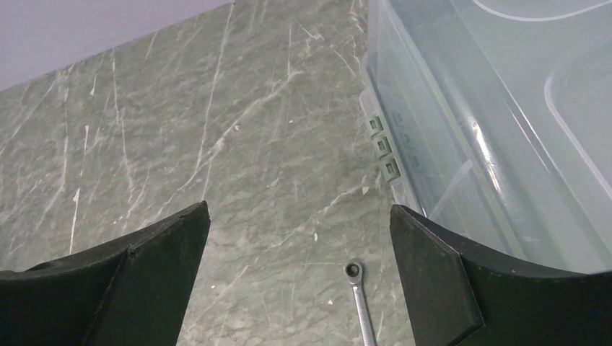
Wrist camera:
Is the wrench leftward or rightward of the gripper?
right
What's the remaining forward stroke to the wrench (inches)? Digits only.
1.9
